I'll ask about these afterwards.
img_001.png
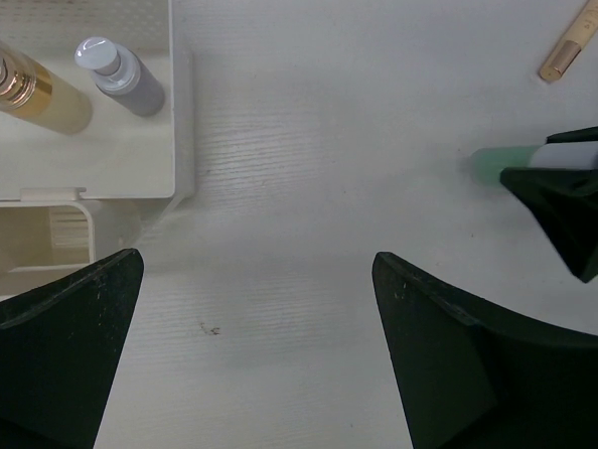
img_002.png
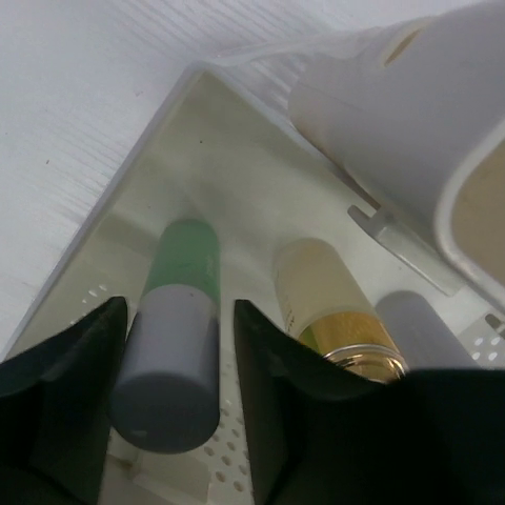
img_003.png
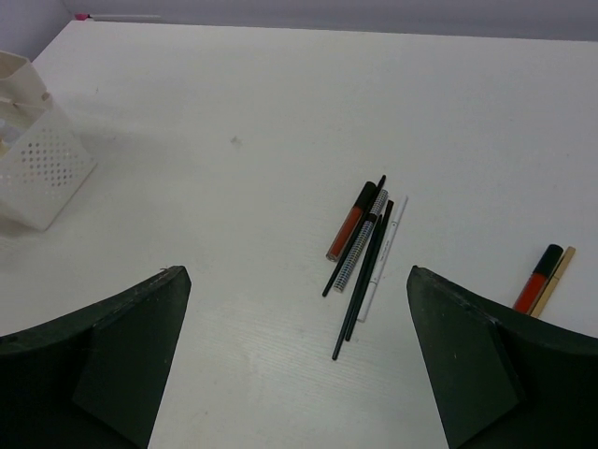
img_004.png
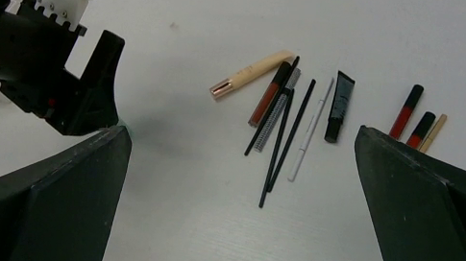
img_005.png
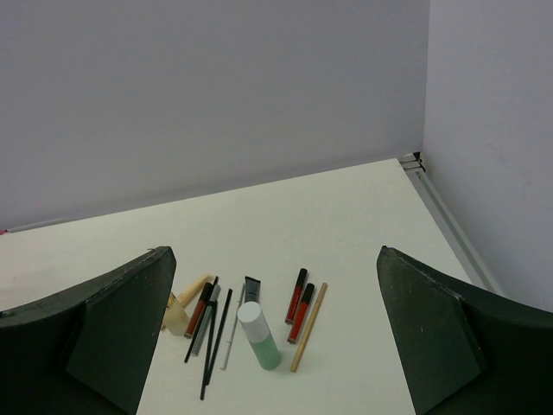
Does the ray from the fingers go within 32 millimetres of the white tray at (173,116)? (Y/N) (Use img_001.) N
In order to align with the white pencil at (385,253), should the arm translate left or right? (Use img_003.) Right for the white pencil at (385,253).
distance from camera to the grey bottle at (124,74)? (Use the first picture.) Around 222 millimetres.
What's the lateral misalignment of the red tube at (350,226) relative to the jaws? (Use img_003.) 57 millimetres right to line up with the red tube at (350,226).
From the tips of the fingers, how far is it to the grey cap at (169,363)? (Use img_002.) About 45 millimetres straight-line.
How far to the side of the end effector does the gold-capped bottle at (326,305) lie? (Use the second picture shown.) Roughly 55 millimetres right for the gold-capped bottle at (326,305).
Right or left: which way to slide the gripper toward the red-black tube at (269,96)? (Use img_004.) From what I can see, right.
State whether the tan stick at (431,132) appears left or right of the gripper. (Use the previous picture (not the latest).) The answer is right.
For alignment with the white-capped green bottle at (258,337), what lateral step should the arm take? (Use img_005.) Estimate: 19 millimetres left.
